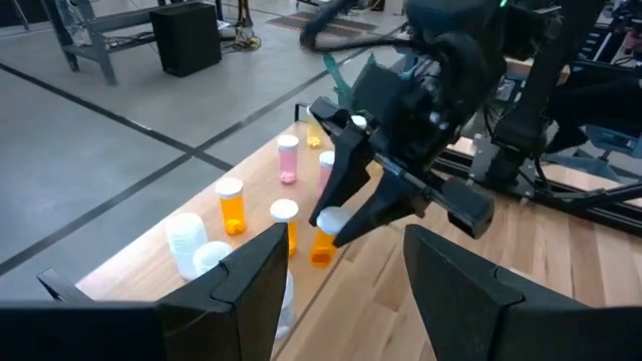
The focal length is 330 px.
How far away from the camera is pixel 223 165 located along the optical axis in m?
2.101

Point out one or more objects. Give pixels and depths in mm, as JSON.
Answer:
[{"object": "white cap", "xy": [333, 217], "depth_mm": 284}]

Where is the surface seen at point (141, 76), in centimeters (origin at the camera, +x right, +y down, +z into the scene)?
(-175.2, -103.1, 311.9)

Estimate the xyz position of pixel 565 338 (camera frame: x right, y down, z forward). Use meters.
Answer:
(0.035, 0.023, 0.047)

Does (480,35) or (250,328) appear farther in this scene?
(480,35)

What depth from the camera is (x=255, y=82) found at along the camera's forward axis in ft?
10.404

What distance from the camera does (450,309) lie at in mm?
77

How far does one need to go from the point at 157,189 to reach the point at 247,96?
1346mm

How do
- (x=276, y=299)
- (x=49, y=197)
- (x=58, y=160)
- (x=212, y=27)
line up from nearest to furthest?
(x=276, y=299) < (x=49, y=197) < (x=58, y=160) < (x=212, y=27)

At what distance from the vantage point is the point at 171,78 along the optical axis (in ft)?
10.252

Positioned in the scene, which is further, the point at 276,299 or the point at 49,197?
the point at 49,197

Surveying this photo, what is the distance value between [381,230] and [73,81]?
3.518 m

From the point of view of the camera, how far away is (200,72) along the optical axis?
328.2 cm

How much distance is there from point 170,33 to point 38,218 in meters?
1.980

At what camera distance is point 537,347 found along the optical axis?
52 millimetres

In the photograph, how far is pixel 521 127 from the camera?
60.3 cm

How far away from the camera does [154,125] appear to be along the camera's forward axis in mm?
2442

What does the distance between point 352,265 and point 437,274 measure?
44.7cm
